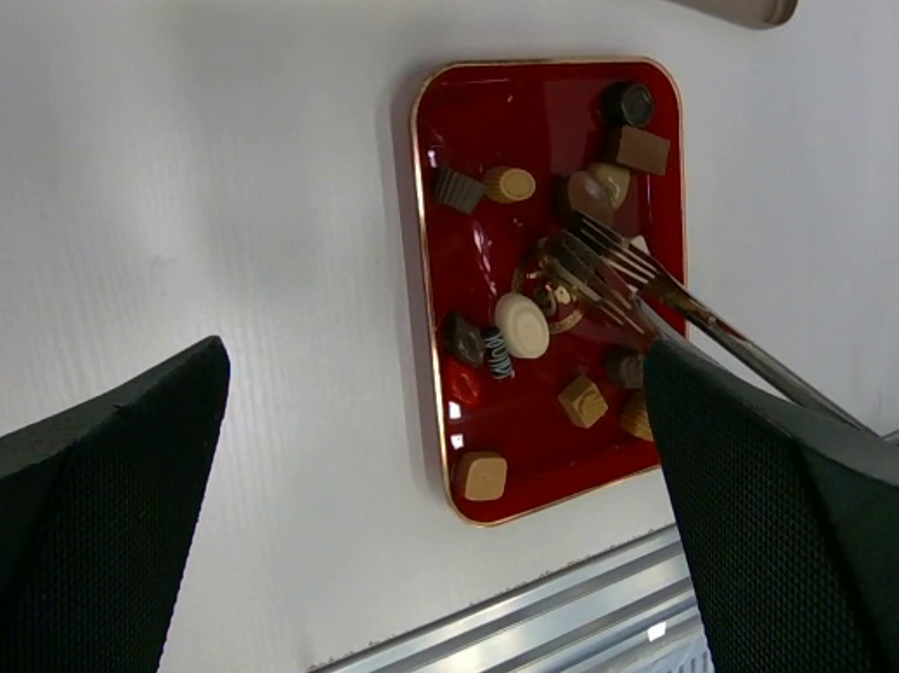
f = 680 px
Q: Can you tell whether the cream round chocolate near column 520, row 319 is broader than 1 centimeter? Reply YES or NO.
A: YES.
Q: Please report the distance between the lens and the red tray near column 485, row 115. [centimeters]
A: 34.9 centimeters.
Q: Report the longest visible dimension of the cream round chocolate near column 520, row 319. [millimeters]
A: 37 millimeters.
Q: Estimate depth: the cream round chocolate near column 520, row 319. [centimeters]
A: 35.9 centimeters.
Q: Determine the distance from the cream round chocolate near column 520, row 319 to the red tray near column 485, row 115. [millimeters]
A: 107 millimeters.
